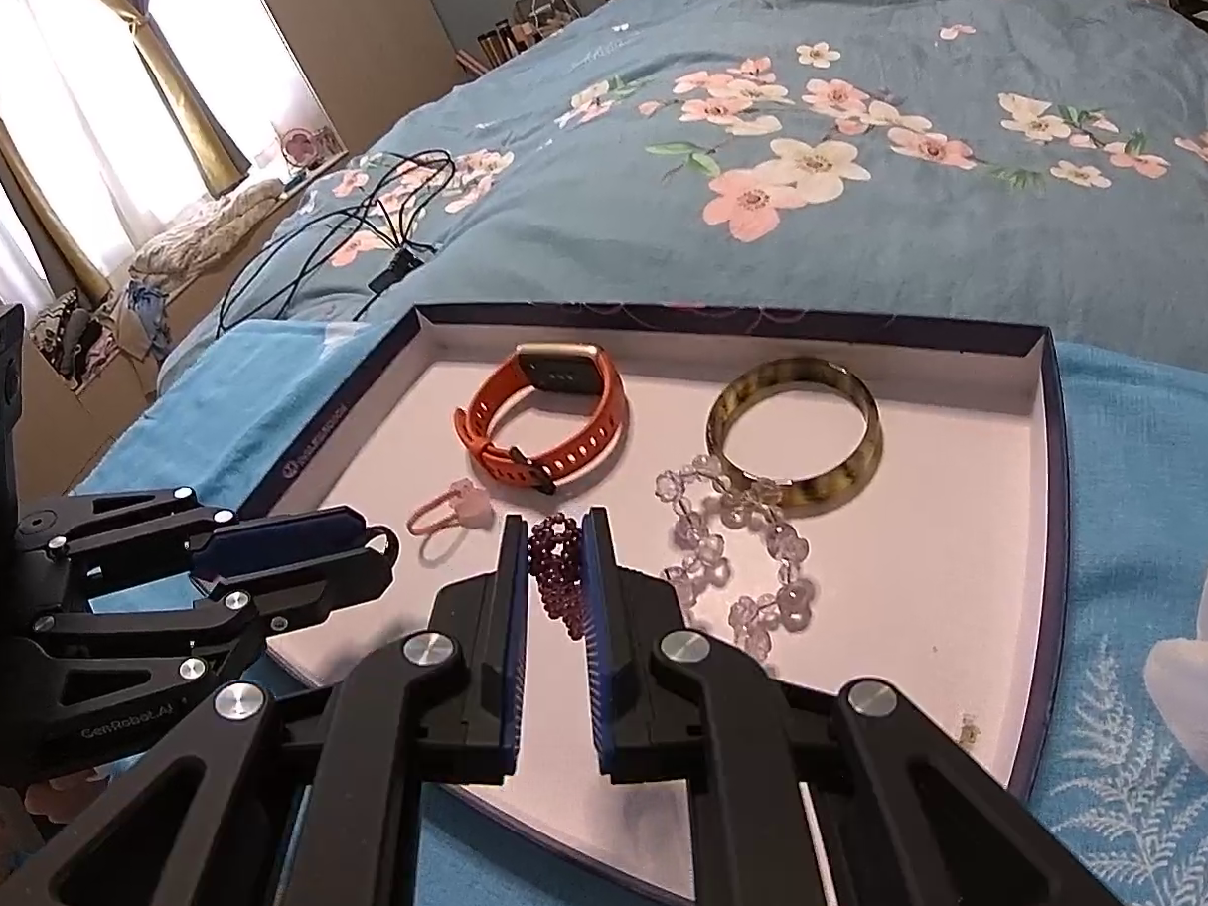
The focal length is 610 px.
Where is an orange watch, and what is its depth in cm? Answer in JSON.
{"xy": [559, 370], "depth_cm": 25.4}
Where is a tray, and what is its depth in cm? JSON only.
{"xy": [941, 575], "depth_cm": 14.4}
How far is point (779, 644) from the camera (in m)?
0.152
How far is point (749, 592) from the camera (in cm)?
16.8
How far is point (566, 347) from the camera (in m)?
0.249
